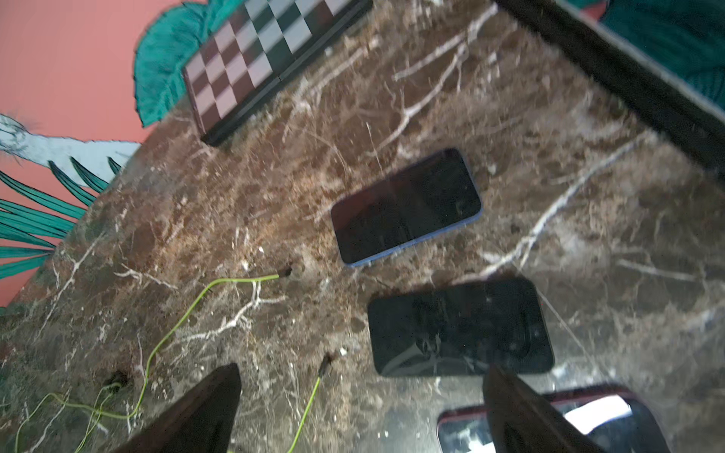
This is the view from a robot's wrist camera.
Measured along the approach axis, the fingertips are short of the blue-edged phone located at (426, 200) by 173 millimetres.
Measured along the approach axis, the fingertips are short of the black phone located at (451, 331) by 103 millimetres.
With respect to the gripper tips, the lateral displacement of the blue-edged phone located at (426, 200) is 64 millimetres to the right.
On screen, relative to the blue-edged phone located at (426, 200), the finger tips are lower.
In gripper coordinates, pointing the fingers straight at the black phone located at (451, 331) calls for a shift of 80 millimetres to the right and 85 millimetres down.
